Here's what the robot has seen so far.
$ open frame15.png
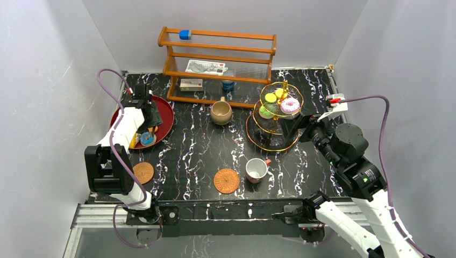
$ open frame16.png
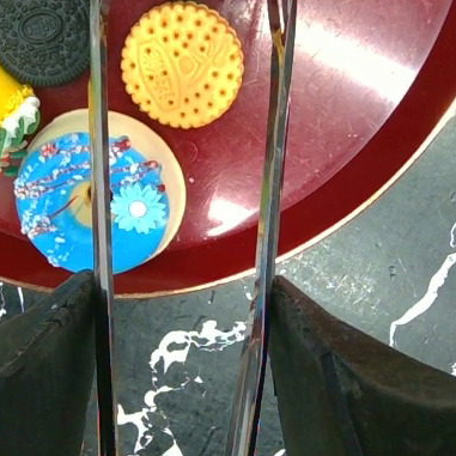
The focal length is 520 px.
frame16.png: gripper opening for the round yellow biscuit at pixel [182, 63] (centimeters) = 5
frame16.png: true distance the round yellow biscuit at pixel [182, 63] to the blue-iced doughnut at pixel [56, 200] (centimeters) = 7
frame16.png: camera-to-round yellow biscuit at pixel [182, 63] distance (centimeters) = 20
